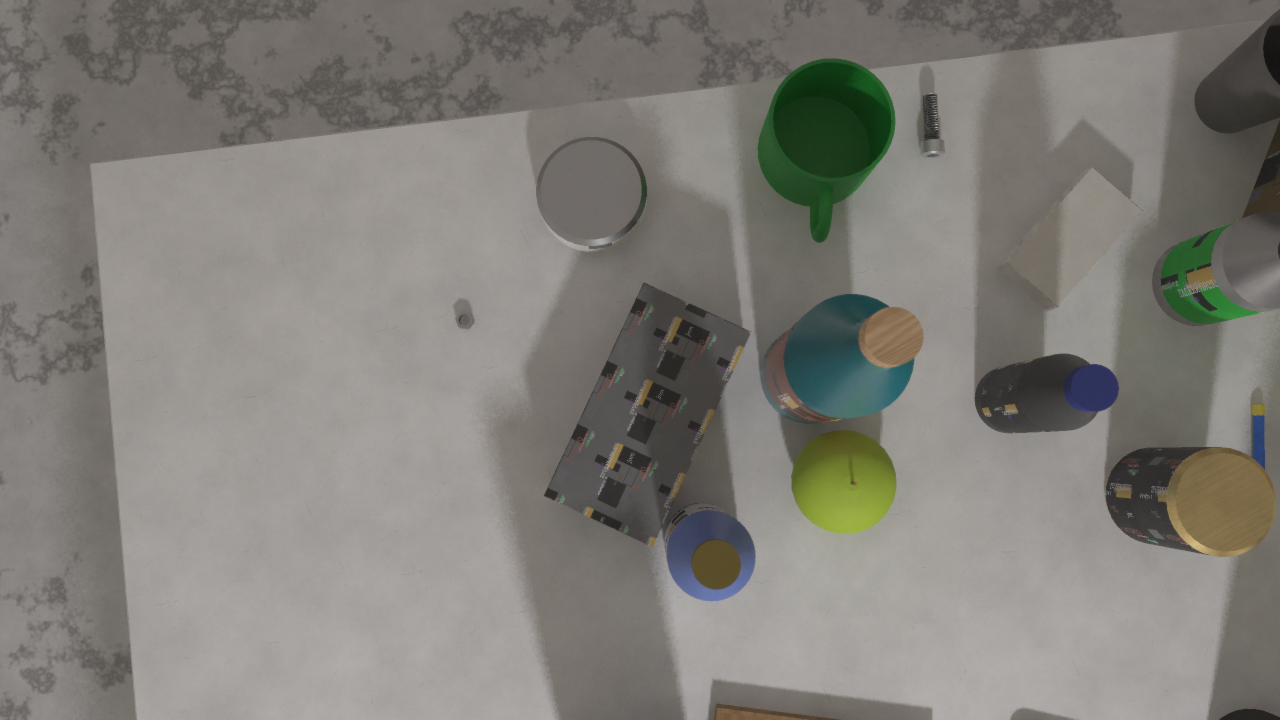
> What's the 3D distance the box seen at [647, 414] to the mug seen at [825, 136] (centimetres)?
26.9
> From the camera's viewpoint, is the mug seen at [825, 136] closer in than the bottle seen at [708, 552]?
No.
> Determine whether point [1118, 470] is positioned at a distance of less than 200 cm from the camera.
Yes.
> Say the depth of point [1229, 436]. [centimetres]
86.1
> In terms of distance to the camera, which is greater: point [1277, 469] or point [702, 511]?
point [1277, 469]
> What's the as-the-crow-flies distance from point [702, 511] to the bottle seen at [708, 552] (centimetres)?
6.8
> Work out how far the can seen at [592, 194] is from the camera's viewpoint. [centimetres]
84.4
